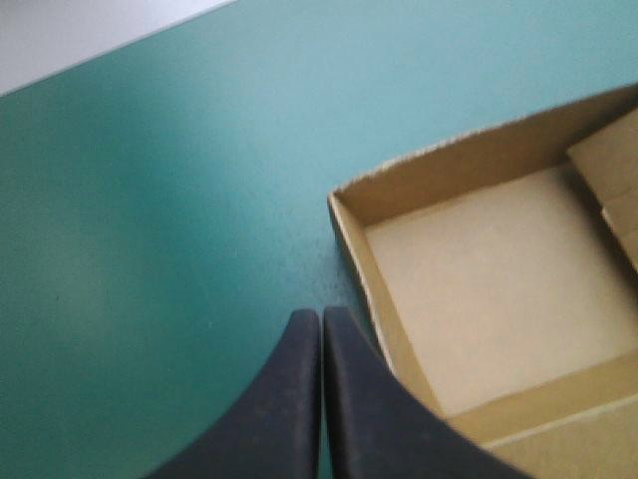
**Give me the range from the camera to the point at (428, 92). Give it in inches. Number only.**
19.7

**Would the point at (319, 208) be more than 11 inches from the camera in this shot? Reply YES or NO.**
YES.

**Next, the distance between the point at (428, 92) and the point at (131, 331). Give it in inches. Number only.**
14.3

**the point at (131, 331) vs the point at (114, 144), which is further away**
point at (114, 144)

